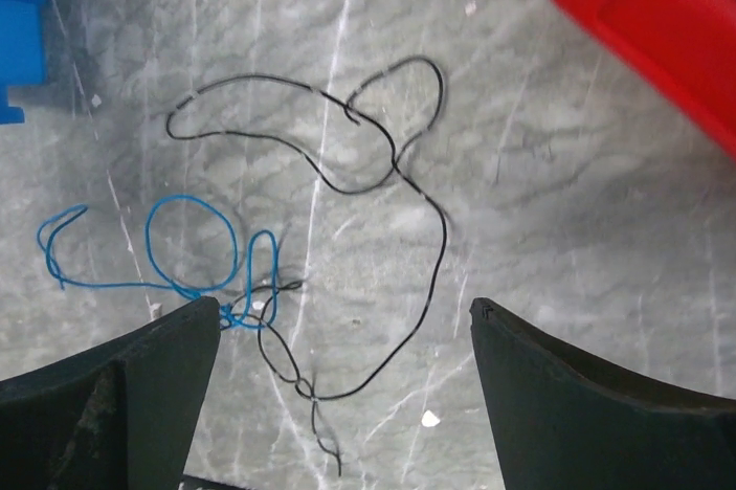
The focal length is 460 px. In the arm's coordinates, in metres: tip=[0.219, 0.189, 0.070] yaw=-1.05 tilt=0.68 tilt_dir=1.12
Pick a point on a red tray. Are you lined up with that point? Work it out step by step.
Red tray: at (701, 45)
Spot straight below the gripper: (405, 249)
Offset right in the image ≈ 0.087 m
Offset up in the image ≈ 0.076 m
Image right, in the arm's axes = (cos(yaw), sin(yaw)) = (cos(-1.05), sin(-1.05)) = (0.498, -0.867)
Image up, in the arm's axes = (-sin(yaw), cos(yaw)) = (0.867, 0.498)
Move = offset right * image right + offset up * image up = 0.087 * (0.498, -0.867) + 0.076 * (0.867, 0.498) = (0.109, -0.038) m
Goal = tip + move = (0.219, 0.189) + (0.109, -0.038) = (0.328, 0.151) m
Length of the move = sqrt(0.109^2 + (-0.038)^2) = 0.115 m
Lined up (within 0.02 m)? 0.115 >= 0.02, so no
